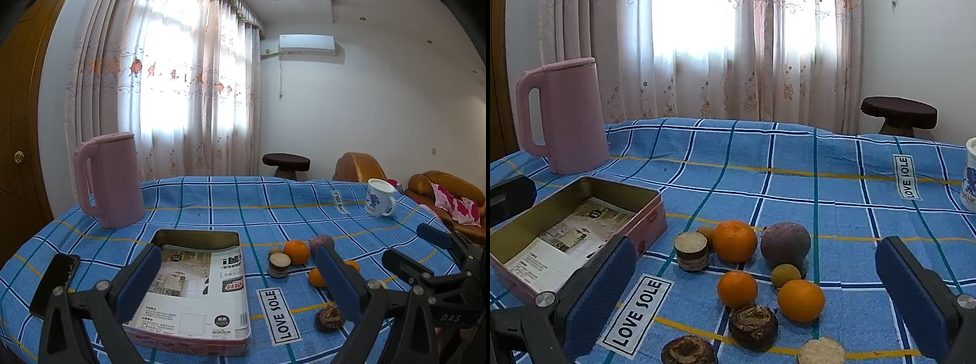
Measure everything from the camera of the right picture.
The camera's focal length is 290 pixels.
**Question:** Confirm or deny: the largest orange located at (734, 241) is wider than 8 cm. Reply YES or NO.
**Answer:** NO

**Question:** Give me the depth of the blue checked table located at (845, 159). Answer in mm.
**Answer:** Around 473 mm

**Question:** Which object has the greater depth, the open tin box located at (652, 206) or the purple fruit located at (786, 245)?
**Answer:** The open tin box

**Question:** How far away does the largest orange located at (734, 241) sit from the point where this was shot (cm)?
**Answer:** Around 28.3 cm

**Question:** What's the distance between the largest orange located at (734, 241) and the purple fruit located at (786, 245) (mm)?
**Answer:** Around 53 mm

